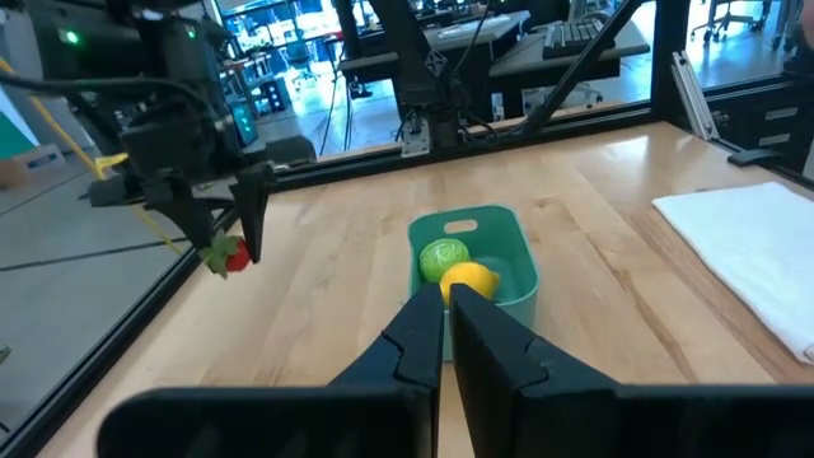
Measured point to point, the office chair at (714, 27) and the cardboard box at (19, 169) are 300.1 in apart.
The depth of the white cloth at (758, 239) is 14.1 in.
